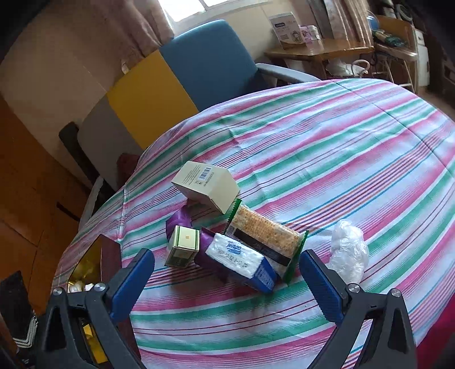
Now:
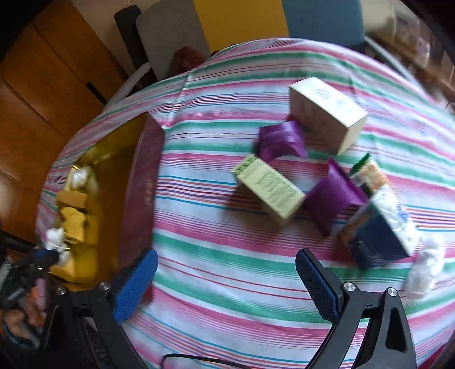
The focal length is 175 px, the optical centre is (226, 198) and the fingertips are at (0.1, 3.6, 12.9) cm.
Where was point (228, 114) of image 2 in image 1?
[151, 217]
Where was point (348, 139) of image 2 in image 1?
[219, 200]
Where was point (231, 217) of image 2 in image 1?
[166, 290]
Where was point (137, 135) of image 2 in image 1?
[99, 254]
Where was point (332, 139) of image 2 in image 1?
[213, 205]
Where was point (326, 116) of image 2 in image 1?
[196, 193]
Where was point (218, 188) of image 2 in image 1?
[156, 274]
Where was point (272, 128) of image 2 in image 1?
[170, 219]
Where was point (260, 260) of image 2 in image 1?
[190, 312]
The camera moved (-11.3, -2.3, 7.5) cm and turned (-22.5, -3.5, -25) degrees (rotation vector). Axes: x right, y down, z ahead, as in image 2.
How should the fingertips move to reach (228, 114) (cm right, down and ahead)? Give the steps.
Match in image 1: (151, 217)
Lens distortion: too large to triangulate
Estimated depth ≈ 25.2 cm
Right of the camera ≈ 0.4 cm
Down from the camera ≈ -13.2 cm
Offset = (right, down, depth) - fingertips = (0.4, -13.2, 25.2) - (0.1, 3.6, 12.9) = (0.3, -16.8, 12.3) cm
If I closed now, would that point be between the fingertips? no
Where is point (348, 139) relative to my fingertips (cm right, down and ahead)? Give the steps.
Match in image 1: (219, 200)
Lens distortion: too large to triangulate
Estimated depth ≈ 15.8 cm
Right of the camera ≈ 14.2 cm
Down from the camera ≈ -6.9 cm
Offset = (right, down, depth) - fingertips = (14.2, -6.9, 15.8) - (0.1, 3.6, 12.9) = (14.1, -10.5, 2.9) cm
If I closed now, would that point be between the fingertips? no
